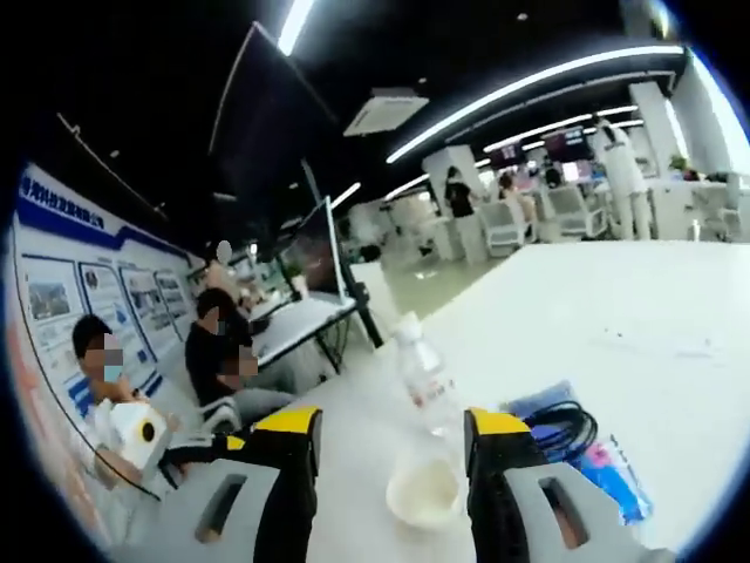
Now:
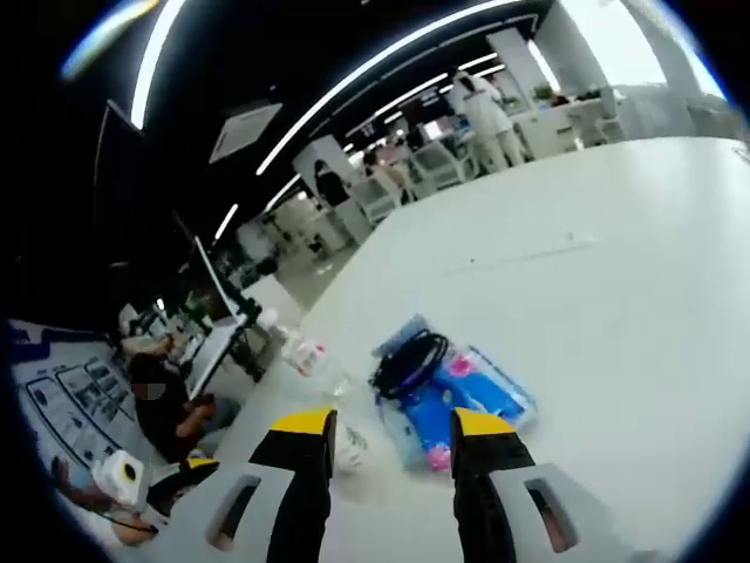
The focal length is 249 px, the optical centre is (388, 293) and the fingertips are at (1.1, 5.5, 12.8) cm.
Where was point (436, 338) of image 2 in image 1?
[584, 416]
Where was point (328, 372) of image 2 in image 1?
[445, 410]
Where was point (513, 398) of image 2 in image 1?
[638, 502]
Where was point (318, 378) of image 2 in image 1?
[431, 412]
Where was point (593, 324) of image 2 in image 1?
out of view
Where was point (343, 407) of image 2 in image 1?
[443, 454]
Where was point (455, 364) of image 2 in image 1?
[594, 451]
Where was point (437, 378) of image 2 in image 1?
[578, 462]
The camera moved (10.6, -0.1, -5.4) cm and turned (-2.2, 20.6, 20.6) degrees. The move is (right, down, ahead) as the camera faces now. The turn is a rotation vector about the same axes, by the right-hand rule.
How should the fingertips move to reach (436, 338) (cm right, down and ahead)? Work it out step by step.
In image 1: (584, 416)
Lens distortion: too large to triangulate
Depth ≈ 29.9 cm
Right of the camera ≈ 5.9 cm
Down from the camera ≈ 5.5 cm
Offset = (right, down, depth) - fingertips = (5.9, 5.5, 29.9) - (1.1, 5.5, 12.8) = (4.8, 0.0, 17.1) cm
If I closed now, would that point be between the fingertips? no
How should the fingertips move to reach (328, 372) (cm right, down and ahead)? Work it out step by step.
In image 1: (445, 410)
Lens distortion: too large to triangulate
Depth ≈ 36.0 cm
Right of the camera ≈ -9.2 cm
Down from the camera ≈ 12.1 cm
Offset = (right, down, depth) - fingertips = (-9.2, 12.1, 36.0) - (1.1, 5.5, 12.8) = (-10.3, 6.6, 23.2) cm
If I closed now, would that point be between the fingertips? no
